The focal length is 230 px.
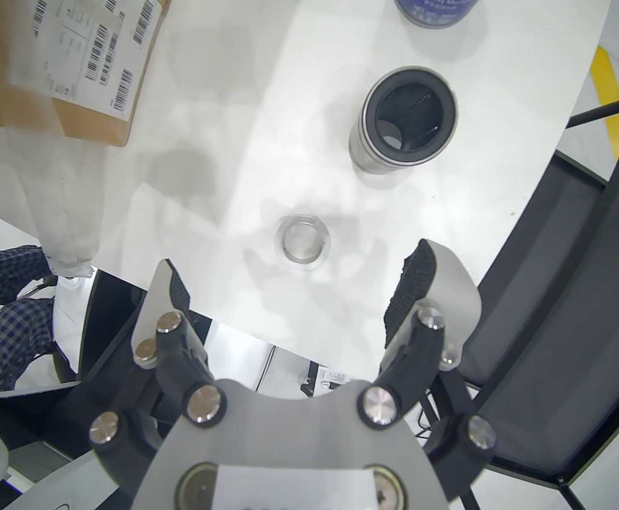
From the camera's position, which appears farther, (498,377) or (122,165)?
(498,377)

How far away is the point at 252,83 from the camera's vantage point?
18.8cm

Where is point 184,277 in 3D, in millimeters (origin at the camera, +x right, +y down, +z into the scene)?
(-119, 31, 237)

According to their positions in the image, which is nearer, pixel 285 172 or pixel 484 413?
pixel 285 172

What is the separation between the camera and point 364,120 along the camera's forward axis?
12.2 cm

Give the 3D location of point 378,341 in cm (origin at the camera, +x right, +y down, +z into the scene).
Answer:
(7.8, 9.4, 22.5)

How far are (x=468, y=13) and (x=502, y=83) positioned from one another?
0.058 m

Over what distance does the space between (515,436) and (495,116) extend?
658mm

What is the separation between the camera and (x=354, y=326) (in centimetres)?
22.5

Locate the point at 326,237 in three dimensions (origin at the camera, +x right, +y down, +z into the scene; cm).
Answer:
(2.4, -0.8, 20.9)

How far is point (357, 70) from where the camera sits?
17.6 cm

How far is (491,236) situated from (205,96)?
278mm

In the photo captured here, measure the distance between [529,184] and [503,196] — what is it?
0.024 m

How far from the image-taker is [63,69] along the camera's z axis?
132mm

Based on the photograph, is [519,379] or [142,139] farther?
[519,379]

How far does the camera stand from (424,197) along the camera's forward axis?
0.627 ft

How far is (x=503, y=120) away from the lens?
0.170m

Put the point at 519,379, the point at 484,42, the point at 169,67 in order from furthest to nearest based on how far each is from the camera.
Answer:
the point at 519,379, the point at 169,67, the point at 484,42

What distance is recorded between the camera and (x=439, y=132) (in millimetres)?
121

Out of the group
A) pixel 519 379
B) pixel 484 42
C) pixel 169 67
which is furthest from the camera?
pixel 519 379

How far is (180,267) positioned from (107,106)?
151 mm

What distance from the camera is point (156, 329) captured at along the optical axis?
0.256 feet

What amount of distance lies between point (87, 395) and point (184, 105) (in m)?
0.655
